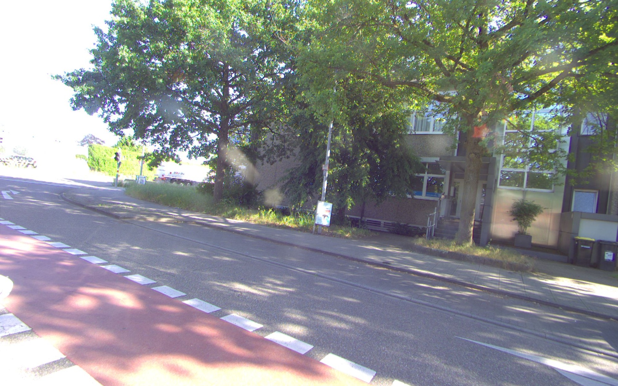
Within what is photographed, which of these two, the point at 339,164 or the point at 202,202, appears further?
the point at 202,202

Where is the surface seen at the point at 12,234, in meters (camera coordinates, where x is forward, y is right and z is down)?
(6.74, -6.32, 0.67)

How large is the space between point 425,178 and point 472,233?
9001 mm

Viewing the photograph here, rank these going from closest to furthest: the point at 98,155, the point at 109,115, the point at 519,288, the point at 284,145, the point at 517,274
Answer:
the point at 519,288
the point at 517,274
the point at 109,115
the point at 284,145
the point at 98,155

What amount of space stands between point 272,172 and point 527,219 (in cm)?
1667

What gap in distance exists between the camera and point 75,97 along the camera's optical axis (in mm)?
13424

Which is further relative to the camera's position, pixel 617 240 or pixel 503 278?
pixel 617 240

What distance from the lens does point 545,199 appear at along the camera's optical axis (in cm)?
1570

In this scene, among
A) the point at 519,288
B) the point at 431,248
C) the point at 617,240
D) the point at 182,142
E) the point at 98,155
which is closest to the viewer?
the point at 519,288

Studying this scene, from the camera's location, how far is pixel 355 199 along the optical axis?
562 inches

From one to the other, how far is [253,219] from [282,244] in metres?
4.28

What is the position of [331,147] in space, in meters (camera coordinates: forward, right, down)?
(13.39, 0.87, -2.22)

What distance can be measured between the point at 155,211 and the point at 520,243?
16013 millimetres

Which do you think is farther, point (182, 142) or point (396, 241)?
point (182, 142)

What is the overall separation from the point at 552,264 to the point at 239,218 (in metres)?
12.1

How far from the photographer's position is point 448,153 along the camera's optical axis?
18.3 meters

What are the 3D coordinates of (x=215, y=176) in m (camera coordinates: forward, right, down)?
(19.87, -5.92, -1.49)

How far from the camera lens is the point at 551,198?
611 inches

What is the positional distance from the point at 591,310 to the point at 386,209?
13977 millimetres

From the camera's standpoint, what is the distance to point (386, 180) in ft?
49.2

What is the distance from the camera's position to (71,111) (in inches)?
550

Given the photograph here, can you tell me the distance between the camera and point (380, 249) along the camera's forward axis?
10.4 m

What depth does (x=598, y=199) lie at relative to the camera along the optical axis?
15272mm
